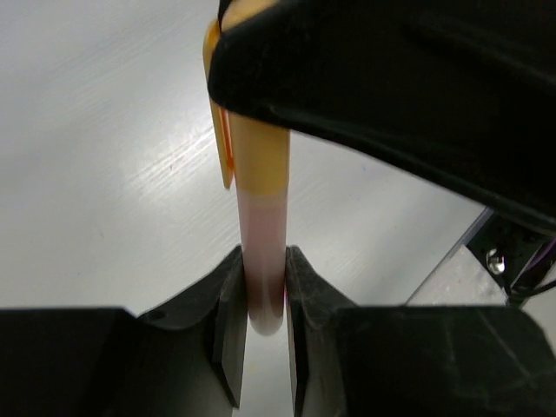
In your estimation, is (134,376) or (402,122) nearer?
(134,376)

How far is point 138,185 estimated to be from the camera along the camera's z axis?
1.039 feet

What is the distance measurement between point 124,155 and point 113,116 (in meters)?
0.039

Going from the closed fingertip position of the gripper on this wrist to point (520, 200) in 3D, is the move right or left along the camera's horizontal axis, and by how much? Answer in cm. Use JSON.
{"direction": "right", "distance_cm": 5.1}

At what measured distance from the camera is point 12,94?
30.1 cm

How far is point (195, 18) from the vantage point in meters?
0.360

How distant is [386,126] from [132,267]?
29.3cm

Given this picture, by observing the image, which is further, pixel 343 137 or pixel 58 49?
pixel 58 49

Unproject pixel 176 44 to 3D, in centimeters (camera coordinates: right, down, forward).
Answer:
(-10.8, -17.5, 35.0)

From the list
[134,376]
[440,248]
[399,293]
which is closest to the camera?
[134,376]

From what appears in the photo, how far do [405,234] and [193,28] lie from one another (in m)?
0.323

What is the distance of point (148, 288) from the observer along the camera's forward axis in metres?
0.304

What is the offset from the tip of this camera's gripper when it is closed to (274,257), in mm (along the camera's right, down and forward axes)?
(4, -2, -37)

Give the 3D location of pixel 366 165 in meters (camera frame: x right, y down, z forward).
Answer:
(0.097, -0.054, 0.385)

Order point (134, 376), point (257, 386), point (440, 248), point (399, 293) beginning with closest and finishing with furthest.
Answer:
1. point (134, 376)
2. point (257, 386)
3. point (399, 293)
4. point (440, 248)

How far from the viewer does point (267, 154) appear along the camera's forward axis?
87 millimetres

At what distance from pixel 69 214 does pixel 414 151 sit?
315 millimetres

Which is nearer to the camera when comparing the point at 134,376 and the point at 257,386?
the point at 134,376

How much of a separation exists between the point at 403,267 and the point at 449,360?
1.208ft

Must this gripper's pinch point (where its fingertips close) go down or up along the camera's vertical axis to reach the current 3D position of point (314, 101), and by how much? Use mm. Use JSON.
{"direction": "up", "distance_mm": 35}

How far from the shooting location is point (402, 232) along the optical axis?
0.384m

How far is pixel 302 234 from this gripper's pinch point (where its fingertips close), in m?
0.204

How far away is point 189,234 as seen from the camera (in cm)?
32.2

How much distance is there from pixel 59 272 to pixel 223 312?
0.274 meters

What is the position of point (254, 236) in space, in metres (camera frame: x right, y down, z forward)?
(-0.008, 0.007, 0.107)

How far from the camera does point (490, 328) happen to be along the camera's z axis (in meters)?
0.035

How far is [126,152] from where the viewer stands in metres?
0.319
